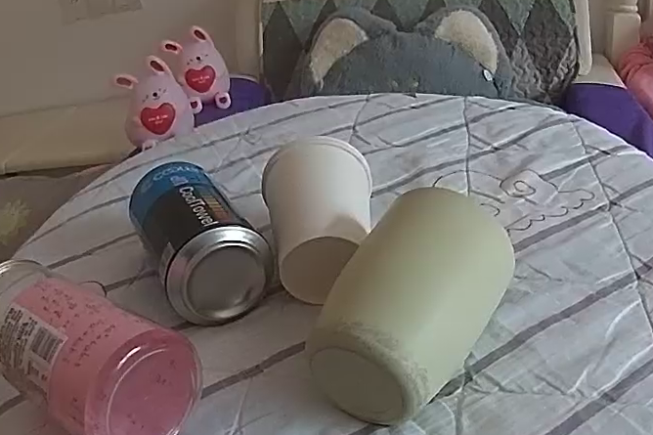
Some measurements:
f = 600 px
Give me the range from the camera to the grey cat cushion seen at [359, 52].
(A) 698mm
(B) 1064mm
B
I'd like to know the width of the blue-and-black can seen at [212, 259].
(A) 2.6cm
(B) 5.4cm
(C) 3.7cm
B
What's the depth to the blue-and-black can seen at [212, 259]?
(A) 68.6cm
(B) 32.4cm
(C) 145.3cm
B
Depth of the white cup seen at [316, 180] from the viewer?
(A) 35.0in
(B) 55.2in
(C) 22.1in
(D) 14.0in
D
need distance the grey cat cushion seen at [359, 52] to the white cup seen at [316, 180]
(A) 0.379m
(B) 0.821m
B
